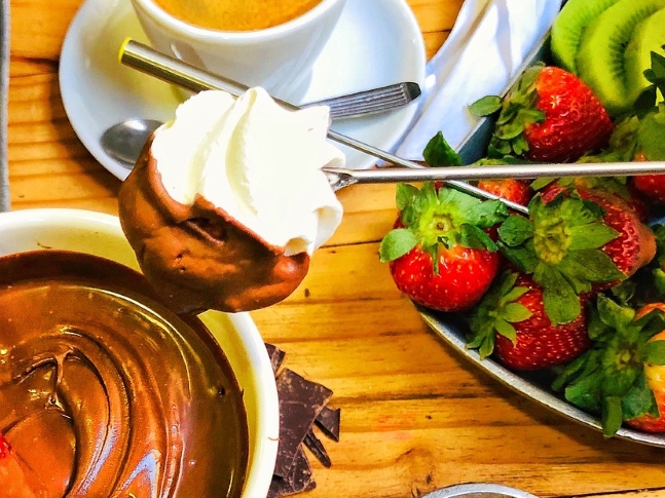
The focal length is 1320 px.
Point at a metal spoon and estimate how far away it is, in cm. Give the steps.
Position in the image: (337, 106)
Endpoints: (100, 143), (417, 93)
Span in the image = √((417 - 100)² + (143 - 93)²) = 321 px
True span ≈ 12.0 cm
Depth = focal length × true span / span in the image = 1320 × 12.0 / 321 = 49.3 cm
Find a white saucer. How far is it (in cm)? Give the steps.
Position in the image: (337, 67)
Endpoints: (63, 73), (423, 54)
Span in the image = √((423 - 63)² + (73 - 54)²) = 361 px
True span ≈ 14.2 cm
Depth = focal length × true span / span in the image = 1320 × 14.2 / 361 = 51.9 cm
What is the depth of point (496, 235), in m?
0.47
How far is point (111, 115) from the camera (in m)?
0.51
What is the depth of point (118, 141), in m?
0.50
